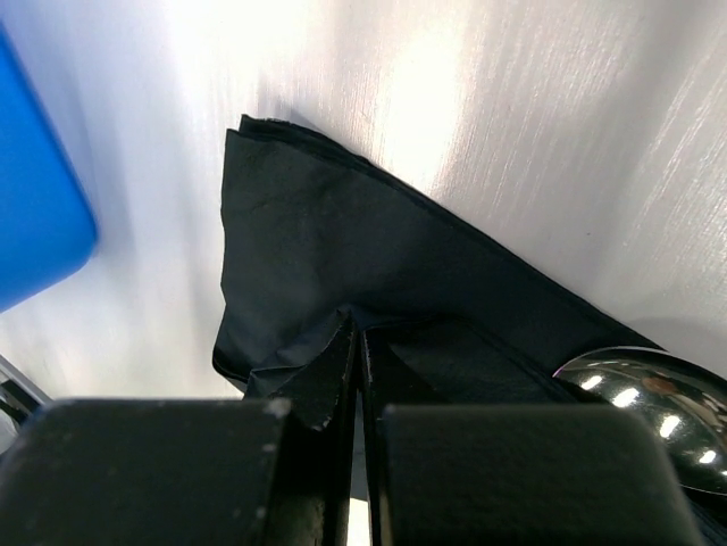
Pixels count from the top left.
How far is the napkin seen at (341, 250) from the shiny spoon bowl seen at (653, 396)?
The distance is about 9.2 centimeters.

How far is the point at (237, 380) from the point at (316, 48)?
The distance is about 14.4 centimeters.

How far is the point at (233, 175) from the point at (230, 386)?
The distance is about 11.4 centimeters.

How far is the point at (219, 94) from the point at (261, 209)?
The distance is about 3.9 centimeters.

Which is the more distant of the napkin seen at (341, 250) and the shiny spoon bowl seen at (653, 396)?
The napkin is further away.

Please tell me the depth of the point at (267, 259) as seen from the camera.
That's 16.1 centimeters.

